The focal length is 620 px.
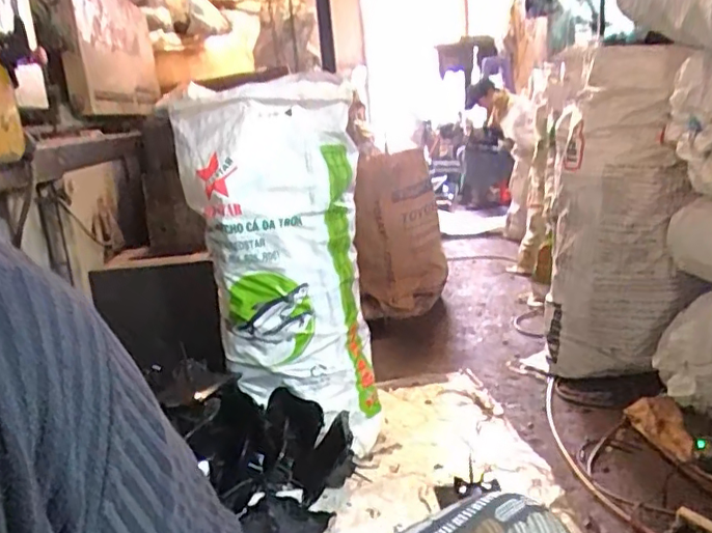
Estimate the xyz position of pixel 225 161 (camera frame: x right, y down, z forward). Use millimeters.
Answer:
(-292, -236, 1387)

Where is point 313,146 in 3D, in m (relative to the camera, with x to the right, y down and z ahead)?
(-0.095, -0.272, 1.402)

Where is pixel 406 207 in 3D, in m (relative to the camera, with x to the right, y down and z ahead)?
(0.187, -0.218, 2.302)

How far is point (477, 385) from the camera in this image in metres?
1.754

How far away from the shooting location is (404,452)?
1465 millimetres

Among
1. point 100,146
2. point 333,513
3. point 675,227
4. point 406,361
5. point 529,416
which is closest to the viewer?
point 333,513

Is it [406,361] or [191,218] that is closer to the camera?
[191,218]

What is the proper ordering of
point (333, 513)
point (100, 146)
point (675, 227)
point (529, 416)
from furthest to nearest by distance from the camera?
point (100, 146)
point (675, 227)
point (529, 416)
point (333, 513)

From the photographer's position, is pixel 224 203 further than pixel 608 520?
Yes

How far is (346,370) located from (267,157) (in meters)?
0.543

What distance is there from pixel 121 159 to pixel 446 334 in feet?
4.445

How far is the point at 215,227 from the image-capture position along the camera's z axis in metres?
1.419

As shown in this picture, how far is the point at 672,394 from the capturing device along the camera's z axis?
4.610 feet

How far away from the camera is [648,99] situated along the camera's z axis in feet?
4.892

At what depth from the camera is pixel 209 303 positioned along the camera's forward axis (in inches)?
64.49

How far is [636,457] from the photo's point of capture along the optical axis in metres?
1.313

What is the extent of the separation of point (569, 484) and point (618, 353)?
1.727 feet

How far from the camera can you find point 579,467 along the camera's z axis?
52.26 inches

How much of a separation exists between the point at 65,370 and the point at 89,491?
41 millimetres

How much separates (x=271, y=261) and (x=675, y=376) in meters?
0.974

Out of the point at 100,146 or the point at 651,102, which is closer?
the point at 651,102

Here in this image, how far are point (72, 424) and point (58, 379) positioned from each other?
0.016 metres

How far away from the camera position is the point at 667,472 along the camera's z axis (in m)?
1.246
